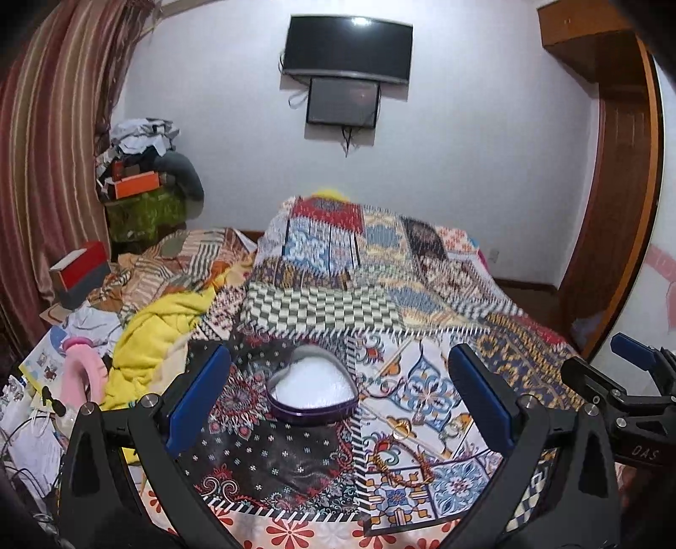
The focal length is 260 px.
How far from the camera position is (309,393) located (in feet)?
0.856

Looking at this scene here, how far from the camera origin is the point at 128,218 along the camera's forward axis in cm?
115.1

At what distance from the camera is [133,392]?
0.967 ft

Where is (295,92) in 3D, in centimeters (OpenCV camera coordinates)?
(-25.8, -106.9, 126.2)

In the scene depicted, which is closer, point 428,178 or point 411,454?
point 411,454

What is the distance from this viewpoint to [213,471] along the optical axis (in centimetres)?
18.0

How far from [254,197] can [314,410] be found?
1.578 metres

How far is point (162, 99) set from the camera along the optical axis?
3.938ft

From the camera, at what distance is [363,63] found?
1.116 m

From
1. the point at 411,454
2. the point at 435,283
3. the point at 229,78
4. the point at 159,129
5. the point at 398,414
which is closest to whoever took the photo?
the point at 411,454

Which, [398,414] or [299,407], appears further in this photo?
[398,414]

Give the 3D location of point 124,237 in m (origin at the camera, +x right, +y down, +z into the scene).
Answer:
(-1.360, -0.217, 1.212)

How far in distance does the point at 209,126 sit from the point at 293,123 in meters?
0.567

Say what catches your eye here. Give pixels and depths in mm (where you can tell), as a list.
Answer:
- yellow blanket (152,338): 368 mm
- orange box (137,186): 1063 mm
- red box (80,270)
- beaded bracelet (399,469)
- gold ring (402,429)
- patchwork bedspread (321,304): 425 mm

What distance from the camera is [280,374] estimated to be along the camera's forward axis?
0.275m

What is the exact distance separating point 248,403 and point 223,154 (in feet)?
5.325

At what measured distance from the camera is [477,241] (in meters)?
1.687

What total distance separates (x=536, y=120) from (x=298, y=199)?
5.861 ft
